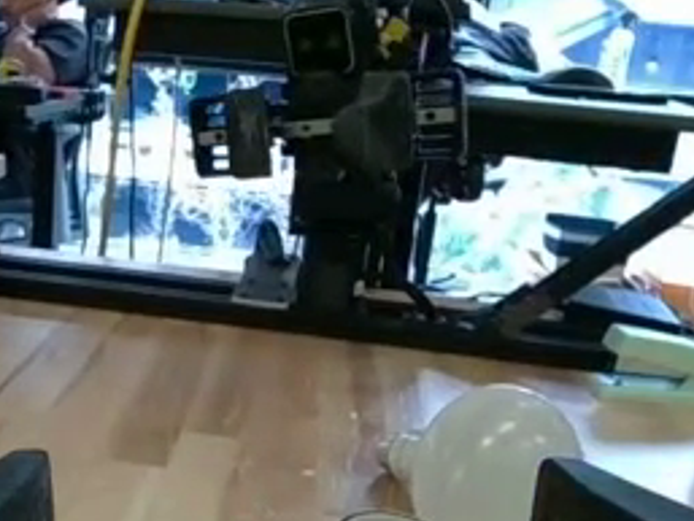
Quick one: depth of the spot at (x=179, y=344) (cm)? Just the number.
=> 74.2
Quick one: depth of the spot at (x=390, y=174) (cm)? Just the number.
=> 58.2
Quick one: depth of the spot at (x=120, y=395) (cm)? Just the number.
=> 61.8
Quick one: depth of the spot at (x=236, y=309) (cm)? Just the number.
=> 80.3
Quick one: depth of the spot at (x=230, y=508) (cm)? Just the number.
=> 49.0
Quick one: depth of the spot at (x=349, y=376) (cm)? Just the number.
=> 72.8
